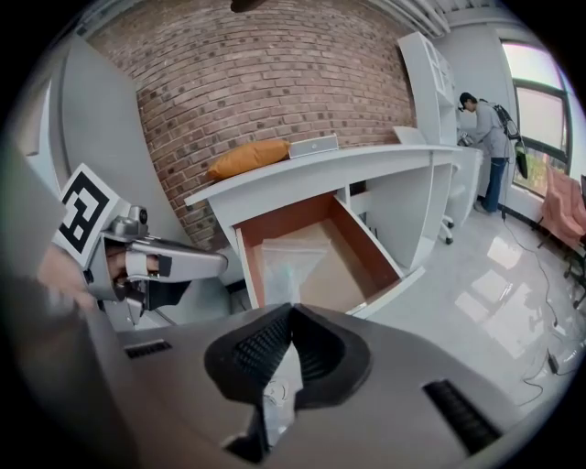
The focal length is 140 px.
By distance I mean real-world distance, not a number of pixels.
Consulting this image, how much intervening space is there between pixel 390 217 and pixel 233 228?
87.0 centimetres

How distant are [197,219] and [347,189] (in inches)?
31.80

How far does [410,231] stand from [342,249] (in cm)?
58.4

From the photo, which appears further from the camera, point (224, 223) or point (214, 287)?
point (214, 287)

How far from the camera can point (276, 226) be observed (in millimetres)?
401

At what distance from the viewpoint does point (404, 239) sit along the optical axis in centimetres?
71.5

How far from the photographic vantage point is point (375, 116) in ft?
2.583

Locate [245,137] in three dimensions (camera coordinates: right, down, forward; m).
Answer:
(-0.263, -0.525, 0.625)

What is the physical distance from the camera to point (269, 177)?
255mm

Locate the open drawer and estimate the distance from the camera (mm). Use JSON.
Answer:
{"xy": [366, 245], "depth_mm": 317}

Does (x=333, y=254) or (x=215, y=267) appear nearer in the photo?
(x=215, y=267)

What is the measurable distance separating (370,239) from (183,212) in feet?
2.987

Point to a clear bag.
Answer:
(281, 265)

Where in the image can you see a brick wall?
[276,82]

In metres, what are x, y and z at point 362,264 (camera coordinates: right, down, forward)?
(0.188, 0.079, 0.362)

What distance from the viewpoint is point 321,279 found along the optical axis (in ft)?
1.188

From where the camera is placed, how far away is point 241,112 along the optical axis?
1.815ft

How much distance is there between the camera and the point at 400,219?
2.277 ft

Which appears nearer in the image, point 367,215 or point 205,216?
point 205,216

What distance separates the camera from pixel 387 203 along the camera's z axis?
0.740 meters
